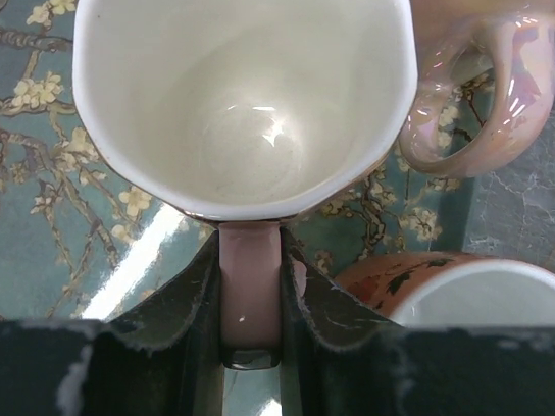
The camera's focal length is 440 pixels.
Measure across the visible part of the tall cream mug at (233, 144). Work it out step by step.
Real span ≈ 6.7 cm
Opposite edges: (95, 144), (392, 144)
Apparent span = 392 - 95 = 297 px
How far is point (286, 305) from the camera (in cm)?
8.7
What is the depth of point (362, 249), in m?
0.226
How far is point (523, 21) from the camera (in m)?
0.131
